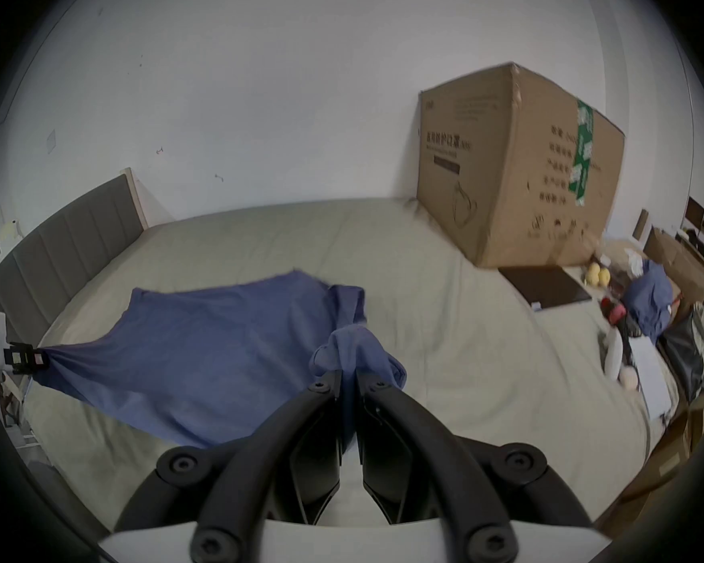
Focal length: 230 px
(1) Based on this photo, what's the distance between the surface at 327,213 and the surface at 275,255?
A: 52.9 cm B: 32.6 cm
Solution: B
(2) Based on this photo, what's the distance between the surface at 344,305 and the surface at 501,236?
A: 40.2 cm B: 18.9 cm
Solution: A
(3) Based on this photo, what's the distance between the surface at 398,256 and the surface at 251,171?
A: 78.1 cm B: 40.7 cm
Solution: A
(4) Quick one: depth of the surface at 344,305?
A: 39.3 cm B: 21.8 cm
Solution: A
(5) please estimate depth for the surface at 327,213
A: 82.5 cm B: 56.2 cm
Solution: A
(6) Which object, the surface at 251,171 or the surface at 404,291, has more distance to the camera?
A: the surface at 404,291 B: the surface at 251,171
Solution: B
